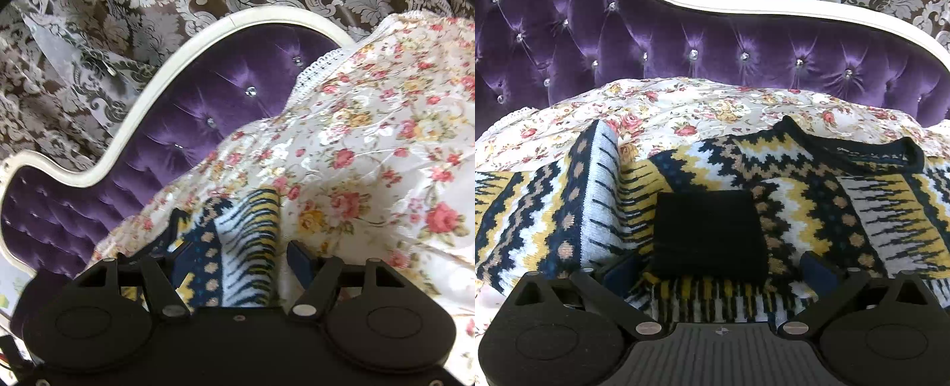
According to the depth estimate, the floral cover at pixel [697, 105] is two hundred seventy-seven millimetres from the camera.
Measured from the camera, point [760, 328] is sixty millimetres away.
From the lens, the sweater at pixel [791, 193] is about one hundred seventy-two millimetres away.
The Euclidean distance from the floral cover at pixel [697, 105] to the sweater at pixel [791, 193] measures one hundred sixty-three millimetres.
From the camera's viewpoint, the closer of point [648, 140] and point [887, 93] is point [648, 140].
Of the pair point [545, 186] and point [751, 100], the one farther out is point [751, 100].
